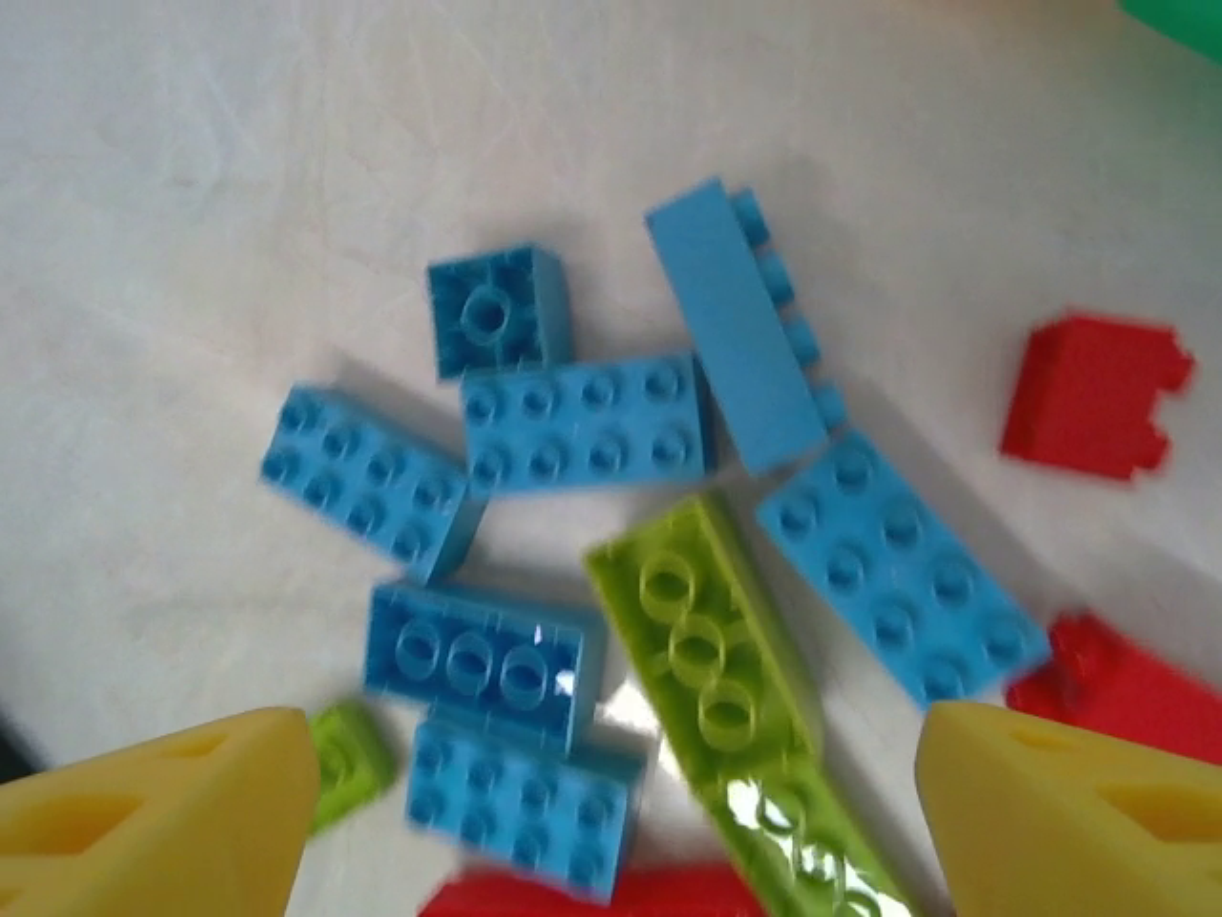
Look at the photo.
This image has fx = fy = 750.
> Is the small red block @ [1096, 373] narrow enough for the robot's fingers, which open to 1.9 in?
Yes
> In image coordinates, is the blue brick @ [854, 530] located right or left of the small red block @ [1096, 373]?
Left
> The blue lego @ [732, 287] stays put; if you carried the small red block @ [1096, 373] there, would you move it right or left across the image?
Left
